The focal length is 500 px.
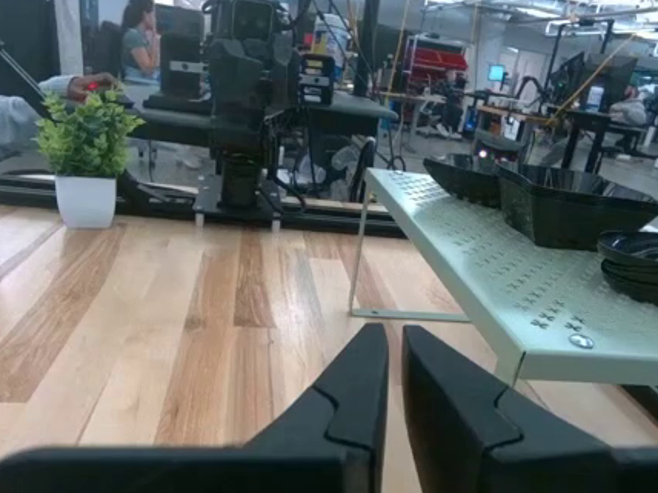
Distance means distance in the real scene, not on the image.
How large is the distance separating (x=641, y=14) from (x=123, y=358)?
3.788 meters

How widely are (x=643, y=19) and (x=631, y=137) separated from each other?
0.732 meters

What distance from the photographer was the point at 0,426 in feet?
1.011

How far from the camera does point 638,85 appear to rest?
3250mm

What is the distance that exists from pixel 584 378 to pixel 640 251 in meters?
0.106

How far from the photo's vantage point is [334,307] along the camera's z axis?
51.1cm

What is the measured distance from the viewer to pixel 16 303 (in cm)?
43.6

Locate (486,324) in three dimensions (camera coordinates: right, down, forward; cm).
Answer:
(6.6, 3.3, 20.6)

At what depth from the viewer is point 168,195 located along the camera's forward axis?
72.4 cm

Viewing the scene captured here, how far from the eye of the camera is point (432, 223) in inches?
12.28

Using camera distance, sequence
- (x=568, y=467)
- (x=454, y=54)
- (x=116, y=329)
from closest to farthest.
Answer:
(x=568, y=467)
(x=116, y=329)
(x=454, y=54)

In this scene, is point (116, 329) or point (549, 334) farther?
point (116, 329)

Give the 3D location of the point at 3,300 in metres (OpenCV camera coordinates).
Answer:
(-0.281, 0.047, 0.438)

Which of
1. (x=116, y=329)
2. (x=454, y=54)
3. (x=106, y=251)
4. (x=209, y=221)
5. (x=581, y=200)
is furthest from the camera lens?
(x=454, y=54)

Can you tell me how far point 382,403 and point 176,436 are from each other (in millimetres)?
285

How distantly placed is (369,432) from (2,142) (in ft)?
2.617

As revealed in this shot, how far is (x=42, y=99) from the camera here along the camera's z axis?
25.42 inches

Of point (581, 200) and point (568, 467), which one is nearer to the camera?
point (568, 467)

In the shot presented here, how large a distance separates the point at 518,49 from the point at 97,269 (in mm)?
3316

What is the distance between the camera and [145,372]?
1.233ft

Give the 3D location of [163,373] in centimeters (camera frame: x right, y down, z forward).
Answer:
(-12.4, 9.6, 37.7)

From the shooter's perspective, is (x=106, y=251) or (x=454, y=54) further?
(x=454, y=54)

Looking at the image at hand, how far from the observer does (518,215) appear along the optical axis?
0.322m
